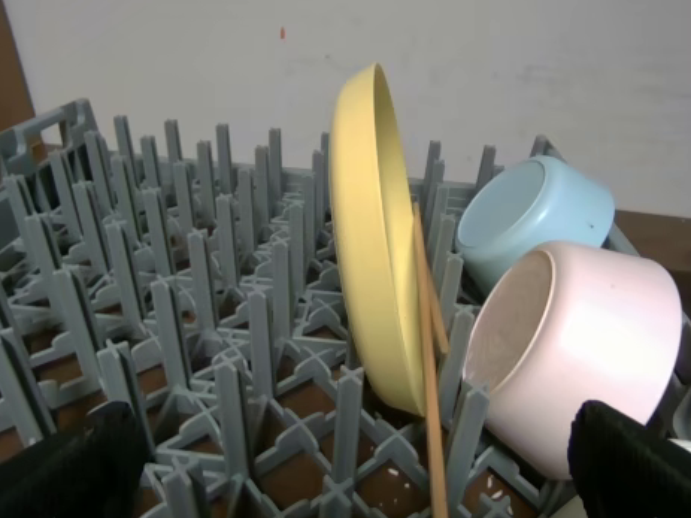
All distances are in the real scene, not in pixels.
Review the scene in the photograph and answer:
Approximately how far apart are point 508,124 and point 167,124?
0.374m

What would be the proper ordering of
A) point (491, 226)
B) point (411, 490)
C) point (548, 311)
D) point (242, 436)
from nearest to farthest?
point (548, 311)
point (242, 436)
point (411, 490)
point (491, 226)

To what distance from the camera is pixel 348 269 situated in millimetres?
185

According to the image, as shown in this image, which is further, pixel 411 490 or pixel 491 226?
pixel 491 226

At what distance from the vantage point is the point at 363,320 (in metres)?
0.191

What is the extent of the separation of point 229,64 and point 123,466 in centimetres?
57.1

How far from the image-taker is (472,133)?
570mm

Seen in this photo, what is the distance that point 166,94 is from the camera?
24.16 inches

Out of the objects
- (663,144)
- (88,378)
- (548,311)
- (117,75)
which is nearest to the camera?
(548,311)

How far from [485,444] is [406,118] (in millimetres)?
409

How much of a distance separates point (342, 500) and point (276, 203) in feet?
1.088

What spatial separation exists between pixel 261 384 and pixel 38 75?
1.922 feet

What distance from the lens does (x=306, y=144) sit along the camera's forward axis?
61.3cm

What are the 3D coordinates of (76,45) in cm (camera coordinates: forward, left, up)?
(60.1, 33.5, 26.6)

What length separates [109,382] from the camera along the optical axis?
21.9 cm

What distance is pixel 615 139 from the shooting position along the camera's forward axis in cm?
54.5

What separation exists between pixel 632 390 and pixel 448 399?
0.347ft

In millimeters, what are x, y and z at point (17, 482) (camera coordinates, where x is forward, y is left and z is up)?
(64, 43, -29)

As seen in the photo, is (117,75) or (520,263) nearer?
(520,263)

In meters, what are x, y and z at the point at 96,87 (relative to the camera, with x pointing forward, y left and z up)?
(0.625, 0.322, 0.222)

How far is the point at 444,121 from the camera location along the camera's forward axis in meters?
0.569

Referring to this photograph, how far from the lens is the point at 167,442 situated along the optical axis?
263mm

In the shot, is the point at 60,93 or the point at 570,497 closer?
the point at 570,497
